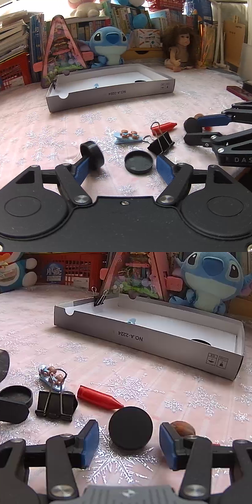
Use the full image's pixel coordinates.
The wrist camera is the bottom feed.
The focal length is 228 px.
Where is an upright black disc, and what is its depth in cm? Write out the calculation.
Location: (130, 431)
Edge pixels: (108, 428), (153, 428)
Span in pixels = 153 − 108 = 45 px
True span ≈ 3.0 cm
Depth = focal length × true span ÷ span in pixels = 228 × 3.0 ÷ 45 = 15.2 cm
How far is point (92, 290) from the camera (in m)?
0.651
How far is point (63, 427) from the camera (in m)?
0.171
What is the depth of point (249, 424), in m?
0.196
